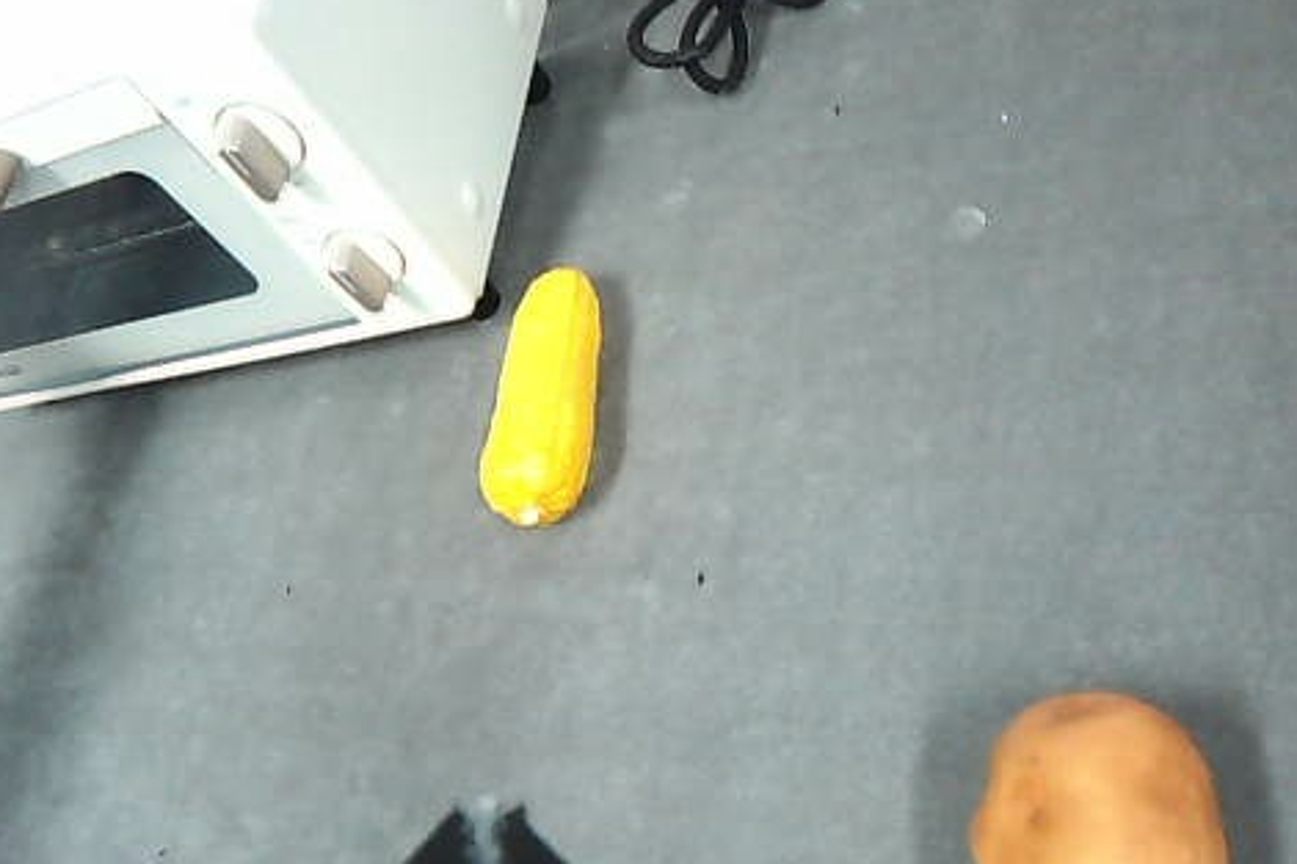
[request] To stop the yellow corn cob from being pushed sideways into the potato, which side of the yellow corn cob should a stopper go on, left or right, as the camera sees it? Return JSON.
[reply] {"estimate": "right"}
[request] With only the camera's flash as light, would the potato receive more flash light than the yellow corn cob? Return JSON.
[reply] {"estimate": "yes"}
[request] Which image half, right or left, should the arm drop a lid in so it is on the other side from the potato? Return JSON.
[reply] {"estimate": "left"}
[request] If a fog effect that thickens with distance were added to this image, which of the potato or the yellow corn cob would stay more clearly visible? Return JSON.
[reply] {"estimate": "the potato"}
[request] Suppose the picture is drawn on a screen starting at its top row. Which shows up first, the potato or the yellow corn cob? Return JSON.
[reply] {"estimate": "the yellow corn cob"}
